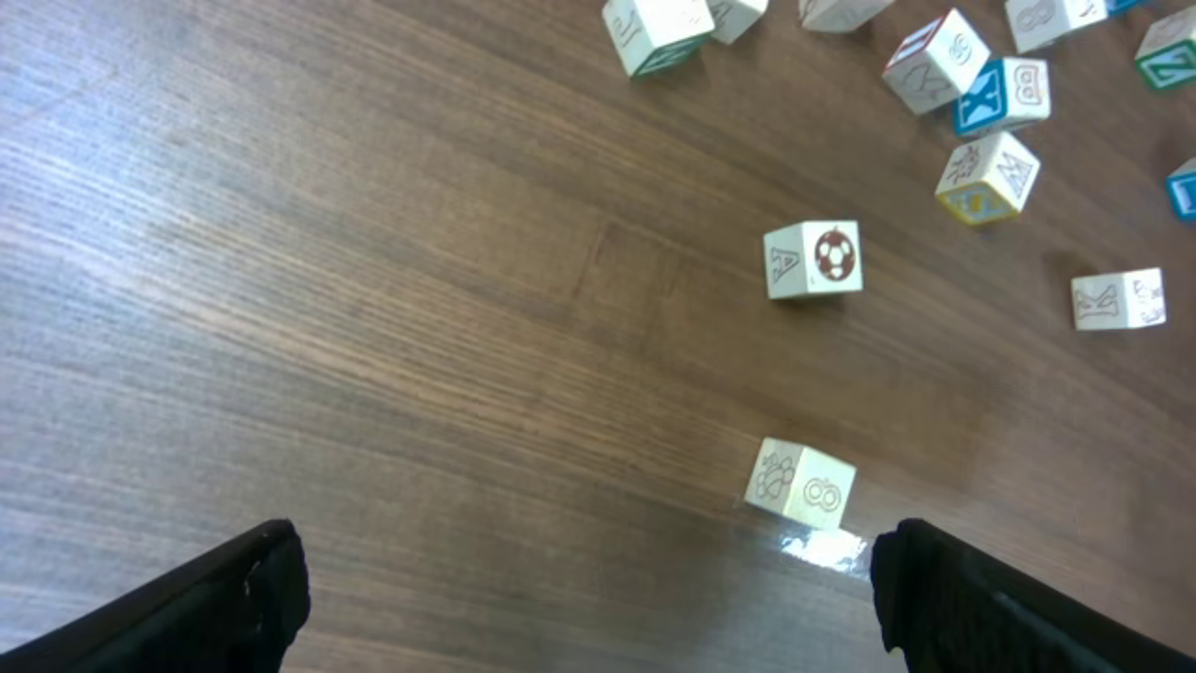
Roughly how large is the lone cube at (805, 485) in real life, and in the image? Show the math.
True size ≈ 3.9 cm
Edges: (754, 468), (846, 499)
Size in pixels = √((846 - 754)² + (499 - 468)²) = 97 px
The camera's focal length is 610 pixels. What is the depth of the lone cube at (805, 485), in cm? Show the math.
Depth = focal length · true size / size in pixels = 610 · 3.9 / 97 = 24.5 cm
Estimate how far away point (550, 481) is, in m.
0.244
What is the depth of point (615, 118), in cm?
25.9
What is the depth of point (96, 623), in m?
0.062
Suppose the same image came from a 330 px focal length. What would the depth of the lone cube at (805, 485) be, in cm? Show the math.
Depth = focal length · true size / size in pixels = 330 · 3.9 / 97 = 13.3 cm
